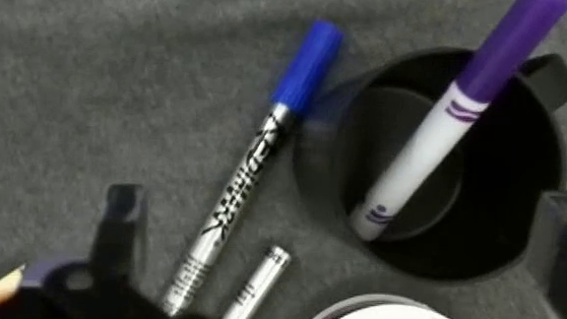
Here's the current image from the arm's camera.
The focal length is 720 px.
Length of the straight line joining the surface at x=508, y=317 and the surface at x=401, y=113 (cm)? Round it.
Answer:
~12 cm
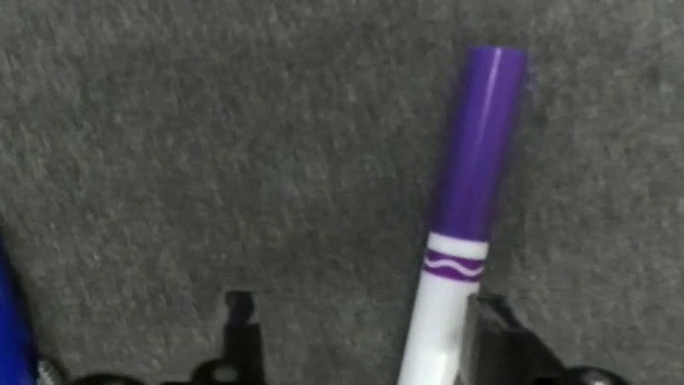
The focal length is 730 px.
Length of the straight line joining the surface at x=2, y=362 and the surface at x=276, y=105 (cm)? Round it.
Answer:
~9 cm
